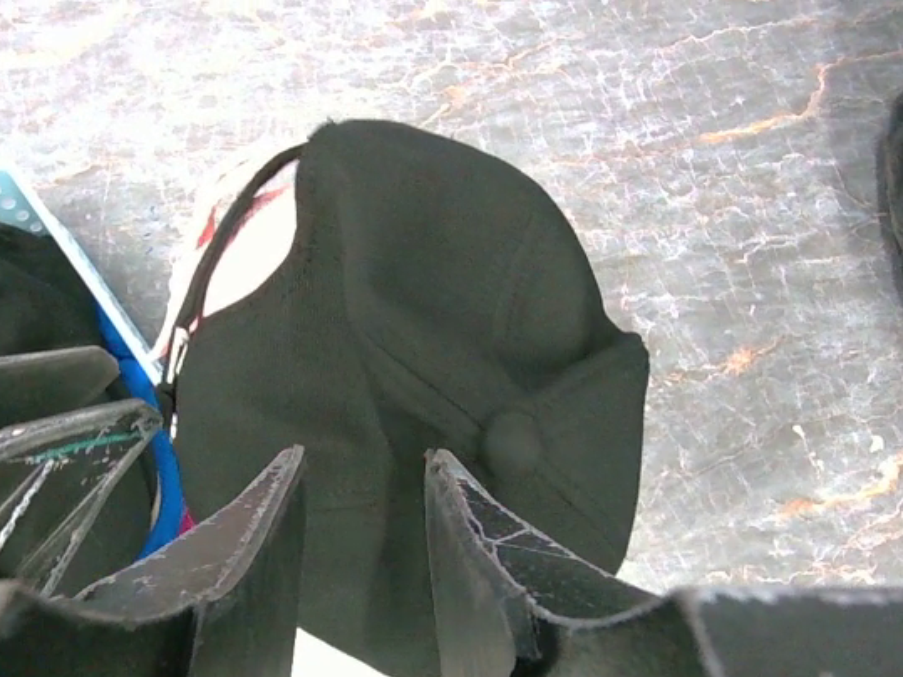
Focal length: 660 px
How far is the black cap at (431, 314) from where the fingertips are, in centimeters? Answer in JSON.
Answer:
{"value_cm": 5.1}
